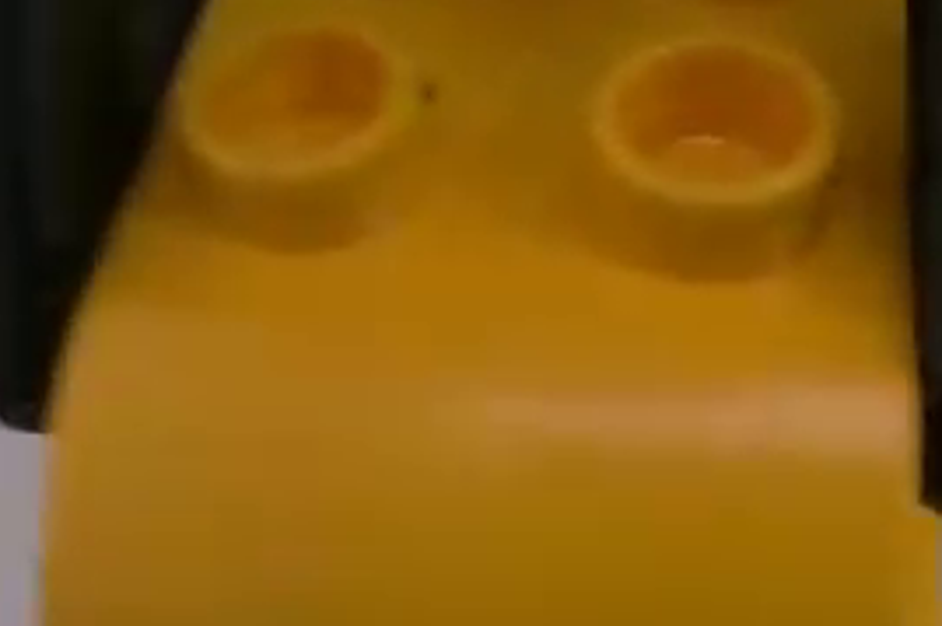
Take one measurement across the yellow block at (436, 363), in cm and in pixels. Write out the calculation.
Physical span ≈ 3.2 cm
Edges: (72, 342), (911, 391)
Span in the image = √((911 - 72)² + (391 - 342)²) = 840 px
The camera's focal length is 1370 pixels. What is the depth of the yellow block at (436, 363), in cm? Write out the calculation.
Distance from the camera = focal length · physical span / span in the image = 1370 · 3.2 / 840 = 5.2 cm
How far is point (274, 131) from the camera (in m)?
0.057
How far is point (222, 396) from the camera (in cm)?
5.2
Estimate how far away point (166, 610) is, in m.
0.053
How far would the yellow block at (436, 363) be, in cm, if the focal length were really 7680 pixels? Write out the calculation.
Distance from the camera = focal length · physical span / span in the image = 7680 · 3.2 / 840 = 29.3 cm
